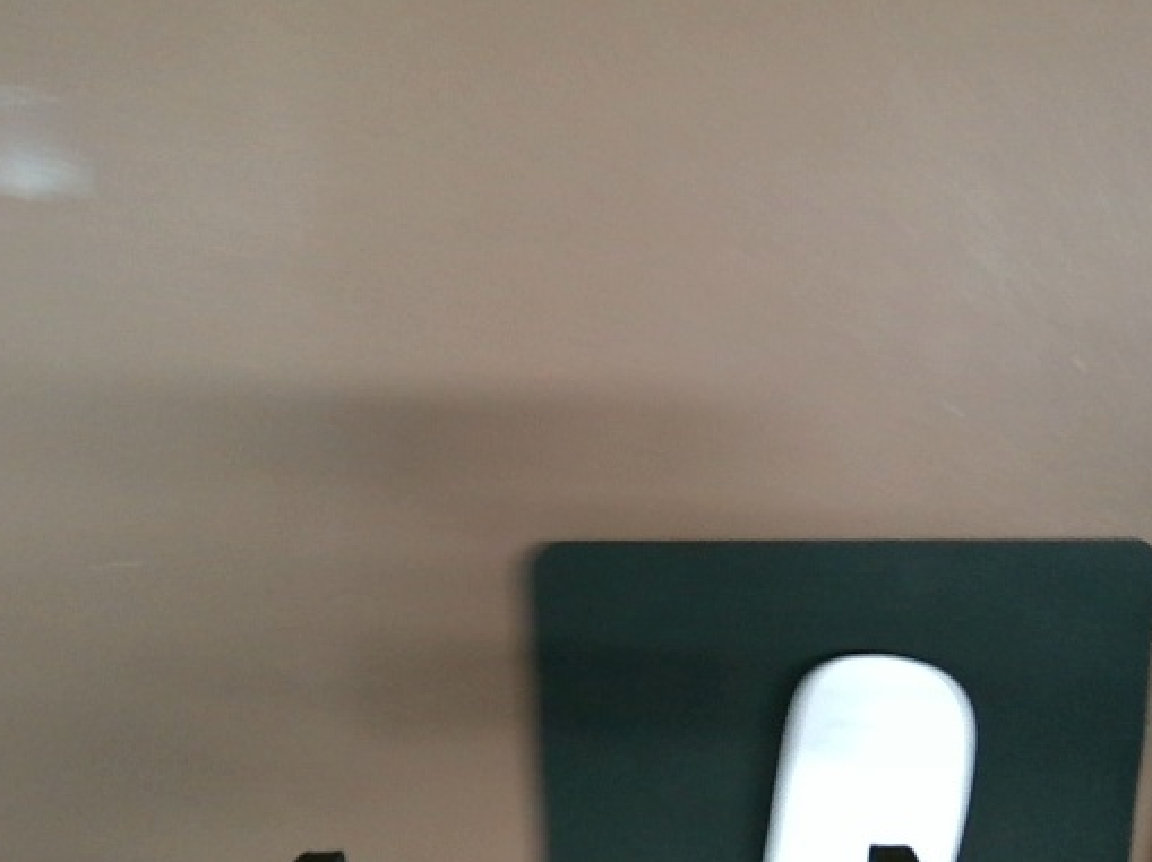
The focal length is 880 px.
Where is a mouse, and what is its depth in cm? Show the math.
Location: (879, 736)
Opposite edges: (775, 795), (962, 826)
Size in the image = sqrt((962 - 775)^2 + (826 - 795)^2) = 190 px
Actual size ≈ 6.5 cm
Depth = focal length * actual size / size in the image = 880 * 6.5 / 190 = 30.1 cm
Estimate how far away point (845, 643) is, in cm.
29.6
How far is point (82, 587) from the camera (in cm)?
30.3
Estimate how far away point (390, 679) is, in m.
0.306
